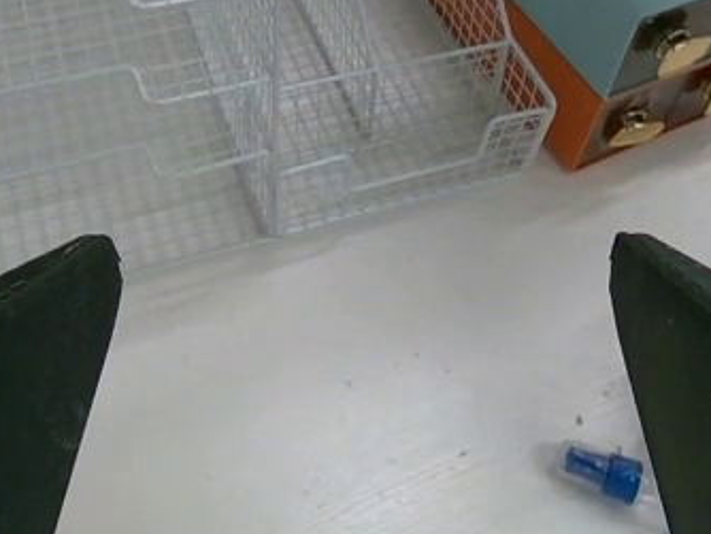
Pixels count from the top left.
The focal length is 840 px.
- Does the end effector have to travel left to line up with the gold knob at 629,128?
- no
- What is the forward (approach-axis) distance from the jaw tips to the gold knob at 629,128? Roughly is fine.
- Close to 29 cm.
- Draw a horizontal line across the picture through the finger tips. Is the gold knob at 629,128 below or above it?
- The gold knob at 629,128 appears above the finger tips in the picture.
